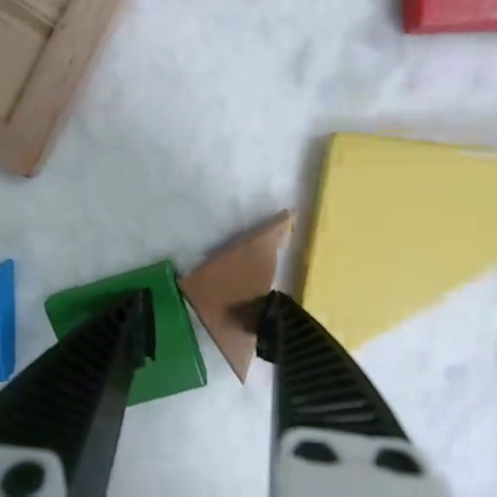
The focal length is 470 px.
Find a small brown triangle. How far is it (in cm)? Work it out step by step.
Position in the image: (235, 285)
Edge pixels: (188, 272), (263, 296)
Size in pixels = sqrt((263 - 188)^2 + (296 - 272)^2) = 79 px
True size ≈ 2.0 cm
Distance from the camera = focal length * true size / size in pixels = 470 * 2.0 / 79 = 11.9 cm
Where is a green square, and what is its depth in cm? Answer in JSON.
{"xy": [176, 357], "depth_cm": 12.4}
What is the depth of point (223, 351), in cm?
12.2
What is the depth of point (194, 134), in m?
0.116
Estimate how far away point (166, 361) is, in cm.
12.4
